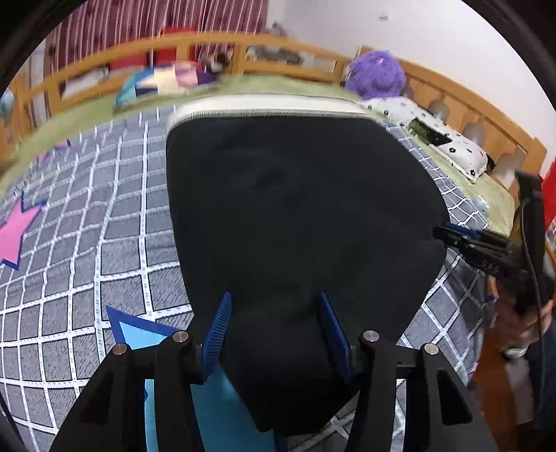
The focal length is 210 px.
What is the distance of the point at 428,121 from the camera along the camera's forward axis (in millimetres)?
715

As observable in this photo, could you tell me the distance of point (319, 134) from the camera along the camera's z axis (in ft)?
0.673

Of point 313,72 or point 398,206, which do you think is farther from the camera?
point 313,72

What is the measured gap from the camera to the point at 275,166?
17.2cm

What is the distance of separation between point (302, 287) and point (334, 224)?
0.059m

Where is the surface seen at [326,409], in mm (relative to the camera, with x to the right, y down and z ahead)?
(29, 95, 91)

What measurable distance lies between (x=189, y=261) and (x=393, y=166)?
234mm

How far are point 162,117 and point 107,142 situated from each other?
15.2 centimetres

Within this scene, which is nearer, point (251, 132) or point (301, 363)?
point (301, 363)

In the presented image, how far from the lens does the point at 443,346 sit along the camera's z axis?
131 mm

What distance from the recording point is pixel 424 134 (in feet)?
2.011

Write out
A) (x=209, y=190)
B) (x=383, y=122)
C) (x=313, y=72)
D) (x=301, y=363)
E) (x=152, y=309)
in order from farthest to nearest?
1. (x=313, y=72)
2. (x=383, y=122)
3. (x=209, y=190)
4. (x=152, y=309)
5. (x=301, y=363)

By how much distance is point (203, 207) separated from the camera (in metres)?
0.144

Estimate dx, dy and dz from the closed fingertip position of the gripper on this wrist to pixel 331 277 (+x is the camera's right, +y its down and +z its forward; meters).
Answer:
(0.038, -0.011, 0.007)

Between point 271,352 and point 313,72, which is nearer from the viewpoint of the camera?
point 271,352

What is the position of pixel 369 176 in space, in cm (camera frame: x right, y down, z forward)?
(9.7, -6.7, 19.6)

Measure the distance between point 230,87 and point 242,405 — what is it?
0.849m

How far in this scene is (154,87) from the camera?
0.450m

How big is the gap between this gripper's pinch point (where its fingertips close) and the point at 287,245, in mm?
35

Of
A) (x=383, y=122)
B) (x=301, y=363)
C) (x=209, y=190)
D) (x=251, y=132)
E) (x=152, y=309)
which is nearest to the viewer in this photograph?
(x=301, y=363)

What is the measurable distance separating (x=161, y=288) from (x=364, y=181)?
20.0 centimetres

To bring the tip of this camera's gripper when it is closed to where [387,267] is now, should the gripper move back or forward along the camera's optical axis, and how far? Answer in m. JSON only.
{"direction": "forward", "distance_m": 0.023}

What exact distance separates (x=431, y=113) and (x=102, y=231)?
1.381 meters

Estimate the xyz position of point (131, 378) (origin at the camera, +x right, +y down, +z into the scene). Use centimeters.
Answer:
(-5.0, 4.7, 5.0)

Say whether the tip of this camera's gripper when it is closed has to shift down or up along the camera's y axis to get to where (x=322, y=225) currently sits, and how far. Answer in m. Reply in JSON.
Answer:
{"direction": "up", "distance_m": 0.046}

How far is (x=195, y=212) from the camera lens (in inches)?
5.61

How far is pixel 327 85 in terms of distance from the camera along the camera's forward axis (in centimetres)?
98.2
